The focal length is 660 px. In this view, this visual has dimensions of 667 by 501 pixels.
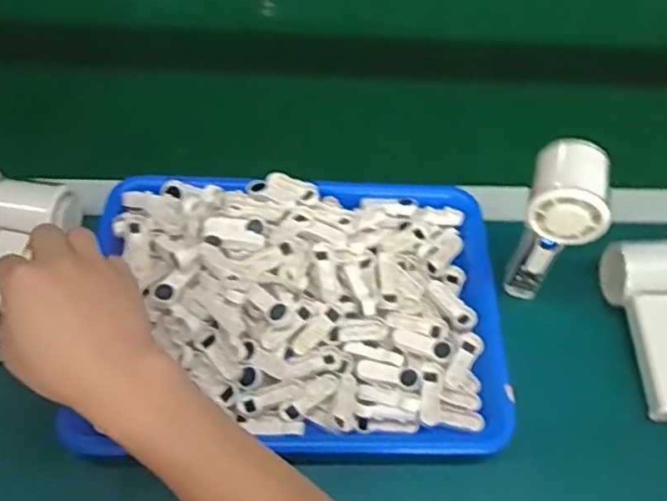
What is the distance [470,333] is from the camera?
0.541 metres

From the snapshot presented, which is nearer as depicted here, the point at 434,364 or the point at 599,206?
the point at 599,206

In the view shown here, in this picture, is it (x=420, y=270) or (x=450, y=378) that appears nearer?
(x=450, y=378)

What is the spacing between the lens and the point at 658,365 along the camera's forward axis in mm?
521

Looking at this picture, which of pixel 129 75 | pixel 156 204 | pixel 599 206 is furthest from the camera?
pixel 129 75

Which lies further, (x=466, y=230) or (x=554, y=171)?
(x=466, y=230)

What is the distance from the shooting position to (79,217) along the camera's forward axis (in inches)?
23.65

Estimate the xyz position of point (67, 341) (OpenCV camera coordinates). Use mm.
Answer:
(-145, 50, 364)

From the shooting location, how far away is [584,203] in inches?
18.24

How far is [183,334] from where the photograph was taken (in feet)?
1.679

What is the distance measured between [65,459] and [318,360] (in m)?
0.196

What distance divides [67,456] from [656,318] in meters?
0.474

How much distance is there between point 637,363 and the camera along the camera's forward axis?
0.547 metres

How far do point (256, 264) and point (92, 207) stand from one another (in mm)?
182

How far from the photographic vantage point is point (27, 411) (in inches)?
19.66

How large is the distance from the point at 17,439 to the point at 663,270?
0.529m

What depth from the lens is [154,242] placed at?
21.15 inches

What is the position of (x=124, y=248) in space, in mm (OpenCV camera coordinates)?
(-167, -1, 534)

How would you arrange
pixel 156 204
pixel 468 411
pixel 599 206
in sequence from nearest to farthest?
pixel 599 206, pixel 468 411, pixel 156 204

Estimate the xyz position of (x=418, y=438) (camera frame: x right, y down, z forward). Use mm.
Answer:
(65, 143, 494)

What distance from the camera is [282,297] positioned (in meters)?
0.541

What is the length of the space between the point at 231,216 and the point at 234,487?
0.253m

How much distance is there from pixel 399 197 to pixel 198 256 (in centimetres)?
19.3
